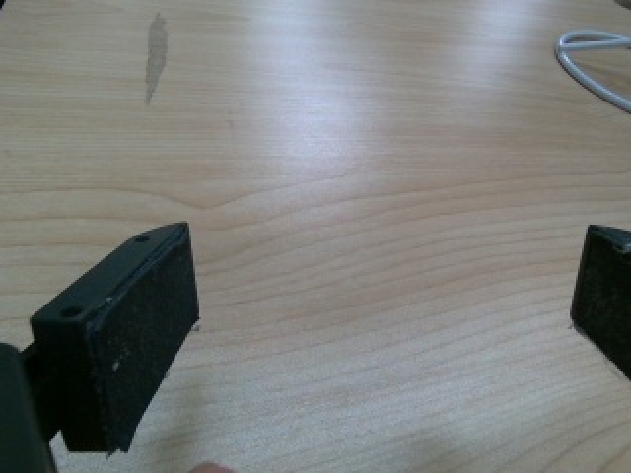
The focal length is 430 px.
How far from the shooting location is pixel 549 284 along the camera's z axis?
153 mm

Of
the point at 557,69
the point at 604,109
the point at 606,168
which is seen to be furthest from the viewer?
the point at 557,69

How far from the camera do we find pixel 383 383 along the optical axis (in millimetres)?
120

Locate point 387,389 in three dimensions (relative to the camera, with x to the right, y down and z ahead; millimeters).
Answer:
(20, 43, 119)

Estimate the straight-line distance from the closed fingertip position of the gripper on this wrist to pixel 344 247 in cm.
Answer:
4.0

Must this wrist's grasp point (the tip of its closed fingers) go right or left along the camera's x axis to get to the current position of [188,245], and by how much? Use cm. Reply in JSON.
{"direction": "left", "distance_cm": 4.3}

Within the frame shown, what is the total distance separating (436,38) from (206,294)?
0.25 meters

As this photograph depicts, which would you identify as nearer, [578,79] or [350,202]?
[350,202]

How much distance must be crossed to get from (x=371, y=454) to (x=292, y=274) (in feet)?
0.19

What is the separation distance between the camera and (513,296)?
0.484ft

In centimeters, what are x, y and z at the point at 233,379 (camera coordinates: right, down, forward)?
(-2.2, 3.8, 11.6)

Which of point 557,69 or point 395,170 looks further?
point 557,69

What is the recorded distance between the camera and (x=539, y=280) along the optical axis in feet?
0.51

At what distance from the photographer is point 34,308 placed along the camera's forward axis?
12.1 cm

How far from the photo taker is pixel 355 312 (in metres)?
0.13

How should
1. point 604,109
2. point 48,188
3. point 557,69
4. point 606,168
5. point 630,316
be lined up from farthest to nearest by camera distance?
1. point 557,69
2. point 604,109
3. point 606,168
4. point 48,188
5. point 630,316

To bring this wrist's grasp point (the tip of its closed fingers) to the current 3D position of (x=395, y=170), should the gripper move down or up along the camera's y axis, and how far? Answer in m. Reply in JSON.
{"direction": "up", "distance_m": 0.036}

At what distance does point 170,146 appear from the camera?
0.17 m

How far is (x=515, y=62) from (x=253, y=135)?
20.3 centimetres

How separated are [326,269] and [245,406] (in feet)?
0.17

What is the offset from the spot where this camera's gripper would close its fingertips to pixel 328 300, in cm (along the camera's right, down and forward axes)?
(-1.2, 1.3, 2.3)

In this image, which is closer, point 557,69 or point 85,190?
point 85,190

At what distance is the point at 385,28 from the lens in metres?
0.28

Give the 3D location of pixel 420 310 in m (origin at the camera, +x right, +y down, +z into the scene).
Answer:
(0.035, 0.024, 0.138)

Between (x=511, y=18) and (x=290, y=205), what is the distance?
0.30m

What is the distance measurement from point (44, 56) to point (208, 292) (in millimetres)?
153

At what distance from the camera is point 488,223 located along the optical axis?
0.560 ft
